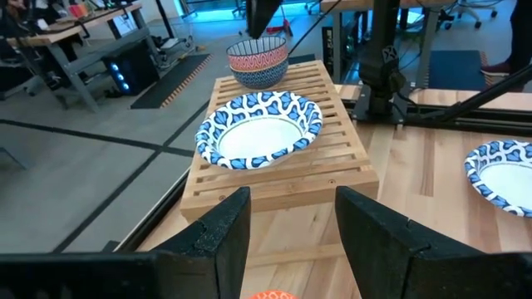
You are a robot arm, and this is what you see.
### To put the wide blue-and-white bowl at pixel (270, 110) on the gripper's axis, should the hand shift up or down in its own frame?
Down

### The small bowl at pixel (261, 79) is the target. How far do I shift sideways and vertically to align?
Left 26 millimetres, up 10 millimetres

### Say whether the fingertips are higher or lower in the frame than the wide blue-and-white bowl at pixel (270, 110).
Lower

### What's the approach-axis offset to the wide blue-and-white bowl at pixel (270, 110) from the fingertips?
355 millimetres

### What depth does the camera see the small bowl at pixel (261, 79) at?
520 millimetres

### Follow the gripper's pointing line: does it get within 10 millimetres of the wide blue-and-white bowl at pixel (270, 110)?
Nope

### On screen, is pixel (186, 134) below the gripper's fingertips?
Nope

